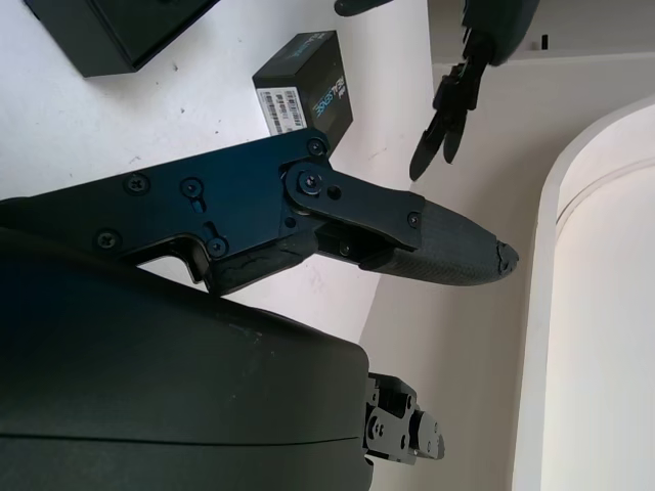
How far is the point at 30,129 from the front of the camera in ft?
0.642

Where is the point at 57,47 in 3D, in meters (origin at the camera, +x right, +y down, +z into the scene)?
(-0.139, -0.099, 0.198)

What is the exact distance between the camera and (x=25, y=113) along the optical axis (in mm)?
192

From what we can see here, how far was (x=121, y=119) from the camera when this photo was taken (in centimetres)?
24.1

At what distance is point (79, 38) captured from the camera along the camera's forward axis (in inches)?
7.31

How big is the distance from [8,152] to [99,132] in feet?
0.166

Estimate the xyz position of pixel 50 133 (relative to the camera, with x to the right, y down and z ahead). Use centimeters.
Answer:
(-14.7, -5.8, 20.5)

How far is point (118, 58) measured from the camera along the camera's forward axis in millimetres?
189

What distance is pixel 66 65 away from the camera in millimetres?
205

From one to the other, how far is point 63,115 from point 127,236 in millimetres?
188

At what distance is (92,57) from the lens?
19.4 cm

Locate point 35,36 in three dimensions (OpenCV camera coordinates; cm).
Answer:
(-14.2, -9.9, 18.8)

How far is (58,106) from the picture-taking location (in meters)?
0.207

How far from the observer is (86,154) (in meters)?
0.225
